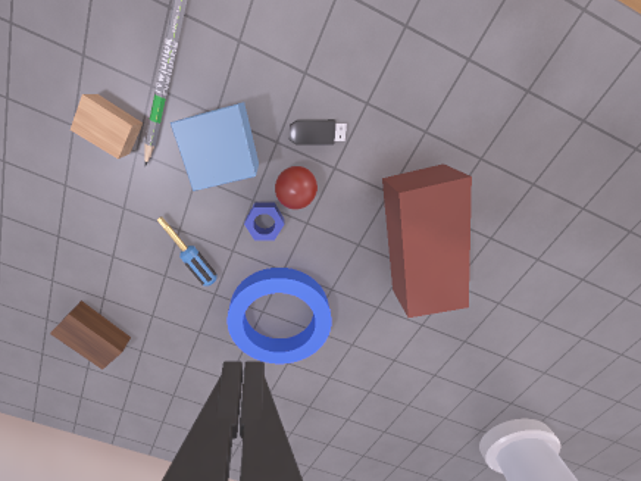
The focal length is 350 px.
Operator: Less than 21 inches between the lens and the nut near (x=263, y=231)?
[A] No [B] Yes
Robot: [B] Yes
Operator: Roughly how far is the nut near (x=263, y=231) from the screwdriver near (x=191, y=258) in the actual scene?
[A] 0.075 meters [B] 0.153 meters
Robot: [A] 0.075 meters
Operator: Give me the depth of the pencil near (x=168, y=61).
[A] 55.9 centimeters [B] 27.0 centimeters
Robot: [B] 27.0 centimeters
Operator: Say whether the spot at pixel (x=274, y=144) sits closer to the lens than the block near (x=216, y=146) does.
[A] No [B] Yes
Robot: [A] No
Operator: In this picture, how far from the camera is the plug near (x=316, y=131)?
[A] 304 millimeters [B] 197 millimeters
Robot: [A] 304 millimeters
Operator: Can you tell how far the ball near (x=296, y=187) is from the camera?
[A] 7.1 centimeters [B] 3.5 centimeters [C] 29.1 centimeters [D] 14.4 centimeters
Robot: [C] 29.1 centimeters
